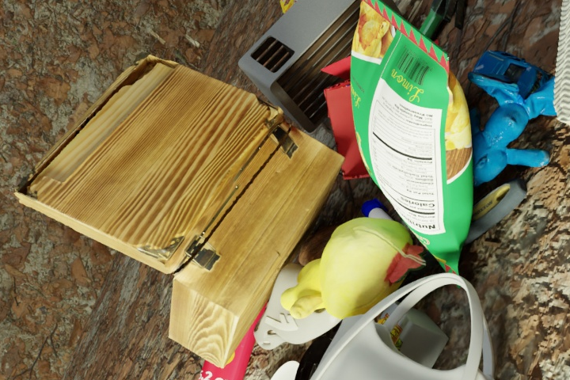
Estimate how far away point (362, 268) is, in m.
0.778
